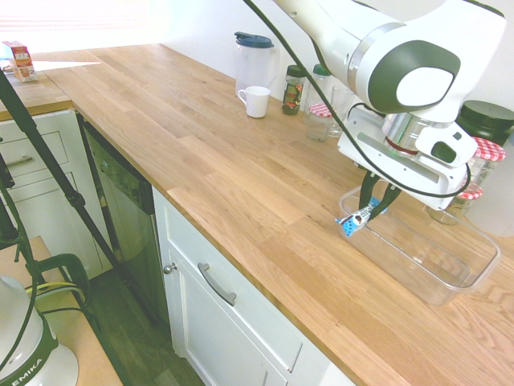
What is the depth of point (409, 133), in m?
0.433
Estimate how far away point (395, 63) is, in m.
0.333
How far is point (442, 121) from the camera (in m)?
0.417
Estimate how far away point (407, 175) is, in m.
0.482
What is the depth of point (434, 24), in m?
0.341
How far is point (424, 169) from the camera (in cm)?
46.3
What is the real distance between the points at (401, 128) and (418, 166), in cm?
7.1
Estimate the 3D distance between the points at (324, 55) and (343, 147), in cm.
17.0
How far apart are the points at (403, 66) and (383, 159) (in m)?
0.194
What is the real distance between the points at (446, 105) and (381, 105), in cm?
10.3
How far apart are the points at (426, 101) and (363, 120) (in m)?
0.141
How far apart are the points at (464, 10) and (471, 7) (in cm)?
0.7
